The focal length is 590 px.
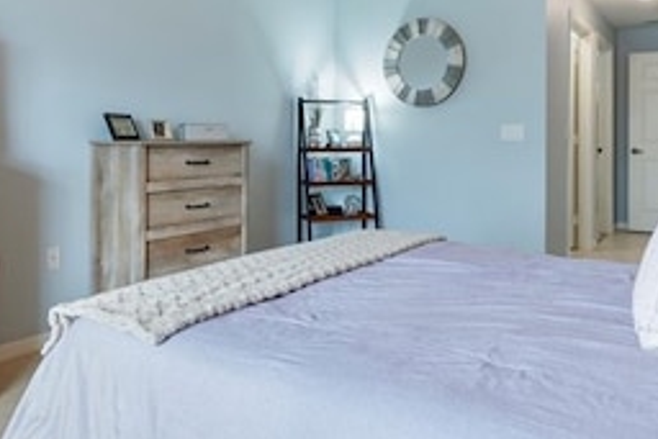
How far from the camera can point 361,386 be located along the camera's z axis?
1.07 meters

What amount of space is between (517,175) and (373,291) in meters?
2.57

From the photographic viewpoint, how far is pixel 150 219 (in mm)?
2960

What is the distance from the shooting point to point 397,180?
449 cm

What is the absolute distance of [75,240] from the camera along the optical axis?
10.2ft

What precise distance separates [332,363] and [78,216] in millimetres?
2331

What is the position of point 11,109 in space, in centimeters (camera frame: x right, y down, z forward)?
(-147, -53, 277)

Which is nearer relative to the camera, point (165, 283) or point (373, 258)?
point (165, 283)

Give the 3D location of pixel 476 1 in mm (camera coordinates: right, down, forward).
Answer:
(1035, -1538, 3946)

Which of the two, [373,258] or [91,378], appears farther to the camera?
[373,258]

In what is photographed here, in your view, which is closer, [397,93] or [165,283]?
[165,283]

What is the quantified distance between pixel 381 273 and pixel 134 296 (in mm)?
767

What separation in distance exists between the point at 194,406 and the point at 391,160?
137 inches

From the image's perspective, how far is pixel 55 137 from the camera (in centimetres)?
296

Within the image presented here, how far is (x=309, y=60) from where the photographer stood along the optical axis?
4.46m

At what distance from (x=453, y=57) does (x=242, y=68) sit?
4.82 feet

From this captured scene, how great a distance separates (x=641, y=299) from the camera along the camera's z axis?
4.18 feet

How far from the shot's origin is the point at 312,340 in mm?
1303

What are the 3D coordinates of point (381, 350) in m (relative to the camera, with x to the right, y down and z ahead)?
(0.11, 0.25, 1.24)

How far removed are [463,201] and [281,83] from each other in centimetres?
156

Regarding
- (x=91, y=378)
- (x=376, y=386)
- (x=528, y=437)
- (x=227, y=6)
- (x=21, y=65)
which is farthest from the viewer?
(x=227, y=6)

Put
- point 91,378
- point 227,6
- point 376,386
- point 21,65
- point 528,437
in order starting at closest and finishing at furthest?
1. point 528,437
2. point 376,386
3. point 91,378
4. point 21,65
5. point 227,6

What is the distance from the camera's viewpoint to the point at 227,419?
1.16 metres
